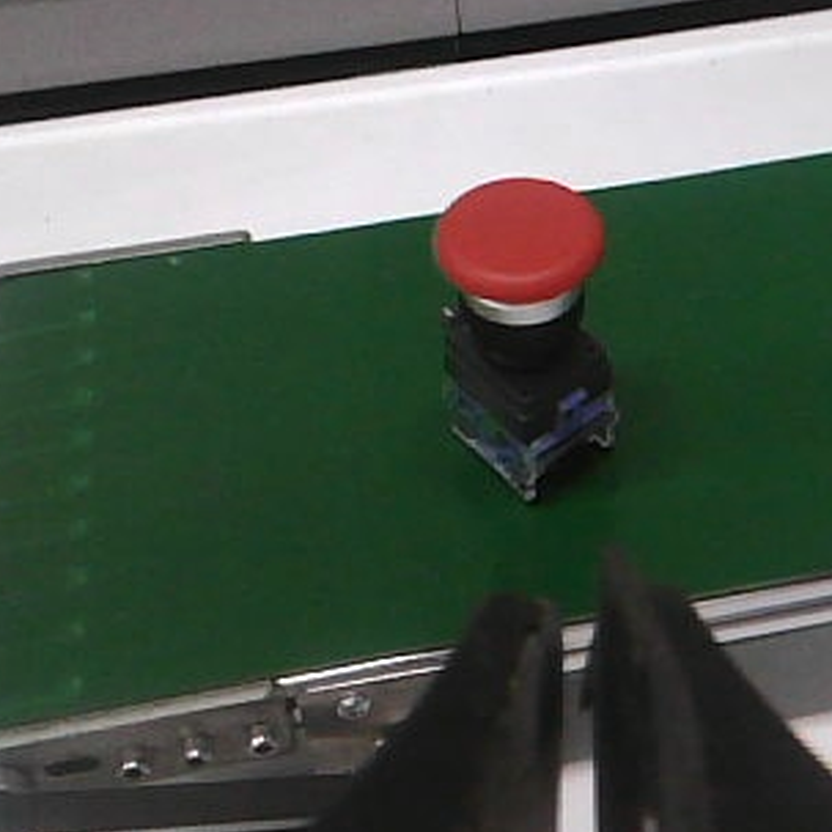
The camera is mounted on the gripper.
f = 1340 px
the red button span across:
37 millimeters.
